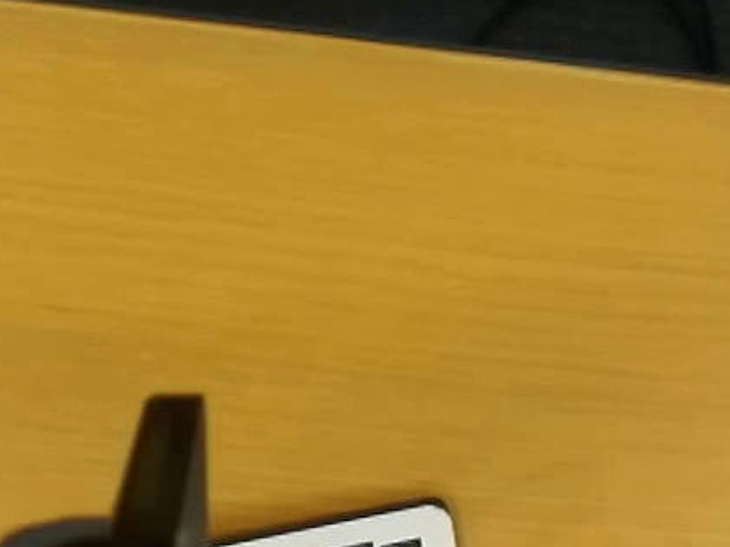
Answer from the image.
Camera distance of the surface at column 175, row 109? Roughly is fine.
Approx. 42cm.
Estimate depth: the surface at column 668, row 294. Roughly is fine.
Approx. 45cm.
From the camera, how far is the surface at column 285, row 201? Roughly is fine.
Approx. 43cm.
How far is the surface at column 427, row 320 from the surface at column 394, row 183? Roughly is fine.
Approx. 5cm.
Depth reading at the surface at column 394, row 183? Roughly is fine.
Approx. 43cm.
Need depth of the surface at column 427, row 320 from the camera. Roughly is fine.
Approx. 45cm.
